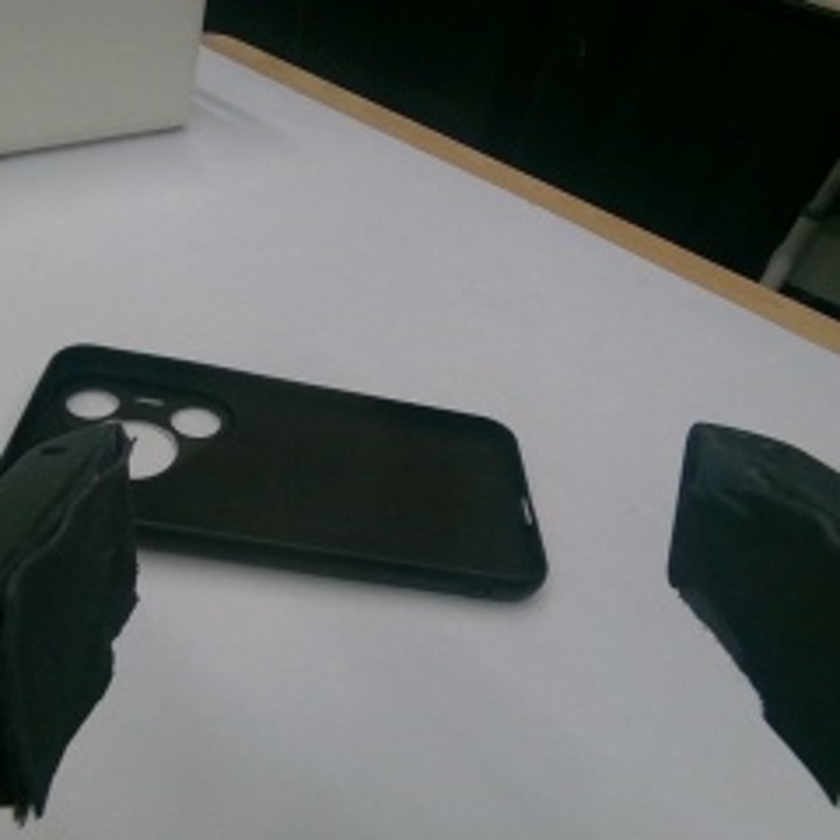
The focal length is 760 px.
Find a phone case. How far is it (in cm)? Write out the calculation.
Pixel: (295, 474)
Endpoints: (17, 424), (533, 519)
Size in pixels = √((533 − 17)² + (519 − 424)²) = 525 px
Physical size ≈ 17.0 cm
Depth = focal length × physical size / size in pixels = 760 × 17.0 / 525 = 24.6 cm
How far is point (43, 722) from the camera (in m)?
0.072
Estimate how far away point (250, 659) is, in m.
0.198
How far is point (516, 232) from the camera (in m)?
0.437
